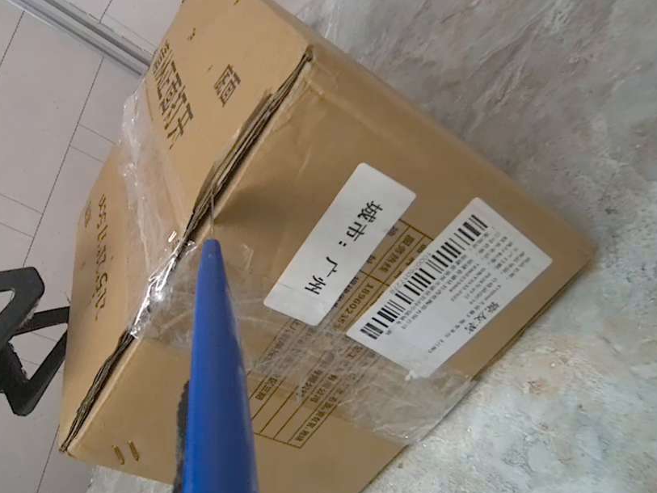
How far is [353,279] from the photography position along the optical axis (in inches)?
9.45

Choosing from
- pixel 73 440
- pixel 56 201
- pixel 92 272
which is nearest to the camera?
pixel 73 440

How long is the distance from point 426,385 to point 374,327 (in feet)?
0.177

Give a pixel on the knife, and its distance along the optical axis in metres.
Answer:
(212,394), 0.105 metres

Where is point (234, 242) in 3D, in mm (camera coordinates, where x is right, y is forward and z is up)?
(-39, 212, 1)

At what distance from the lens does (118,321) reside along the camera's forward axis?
231mm

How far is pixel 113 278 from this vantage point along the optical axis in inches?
10.47

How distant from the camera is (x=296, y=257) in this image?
22.5 centimetres

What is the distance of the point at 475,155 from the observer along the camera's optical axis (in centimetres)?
24.0

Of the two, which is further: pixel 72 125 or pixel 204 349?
pixel 72 125

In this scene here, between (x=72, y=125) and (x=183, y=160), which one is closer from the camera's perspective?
(x=183, y=160)

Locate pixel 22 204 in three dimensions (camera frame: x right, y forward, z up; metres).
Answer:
(-0.453, 0.726, 0.058)

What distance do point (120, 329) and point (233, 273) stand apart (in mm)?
58

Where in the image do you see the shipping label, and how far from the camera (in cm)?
(448, 287), 26.2 cm

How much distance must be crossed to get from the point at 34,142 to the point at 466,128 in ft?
2.112

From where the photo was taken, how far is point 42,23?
78.4 cm

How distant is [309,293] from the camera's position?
236 mm

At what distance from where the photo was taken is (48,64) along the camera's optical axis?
78.1cm

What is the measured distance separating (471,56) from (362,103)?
249mm
